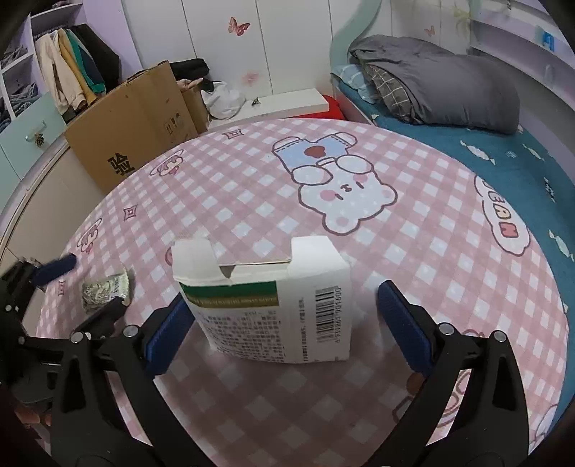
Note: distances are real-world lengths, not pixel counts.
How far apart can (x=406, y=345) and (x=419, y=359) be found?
0.042 ft

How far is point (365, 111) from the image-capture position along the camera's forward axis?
0.859m

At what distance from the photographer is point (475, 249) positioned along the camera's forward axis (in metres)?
0.116

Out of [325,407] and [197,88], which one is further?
[197,88]

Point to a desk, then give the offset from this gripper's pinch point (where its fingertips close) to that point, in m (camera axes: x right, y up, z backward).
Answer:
(252, 200), offset (-0.031, 0.053, -0.048)

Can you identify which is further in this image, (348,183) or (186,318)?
(348,183)

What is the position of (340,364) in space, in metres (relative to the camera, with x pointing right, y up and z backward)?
(0.026, -0.074, -0.094)

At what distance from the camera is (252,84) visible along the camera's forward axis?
3.736 ft

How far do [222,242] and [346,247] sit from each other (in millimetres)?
87

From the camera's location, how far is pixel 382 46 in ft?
2.584

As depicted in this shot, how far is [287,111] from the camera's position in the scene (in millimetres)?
1020

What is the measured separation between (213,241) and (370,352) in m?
0.128

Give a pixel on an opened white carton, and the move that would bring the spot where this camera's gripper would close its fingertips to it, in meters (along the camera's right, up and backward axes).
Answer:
(273, 305), offset (-0.007, 0.004, 0.047)

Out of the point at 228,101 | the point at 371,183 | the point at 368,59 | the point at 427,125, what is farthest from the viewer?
the point at 228,101

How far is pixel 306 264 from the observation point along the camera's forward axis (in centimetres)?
8.4

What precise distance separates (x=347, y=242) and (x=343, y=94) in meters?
1.192

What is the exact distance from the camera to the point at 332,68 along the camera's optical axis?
1085 mm

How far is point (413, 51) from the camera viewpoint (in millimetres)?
730

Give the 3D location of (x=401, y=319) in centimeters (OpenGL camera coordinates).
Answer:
(5.0, -4.4, -8.3)
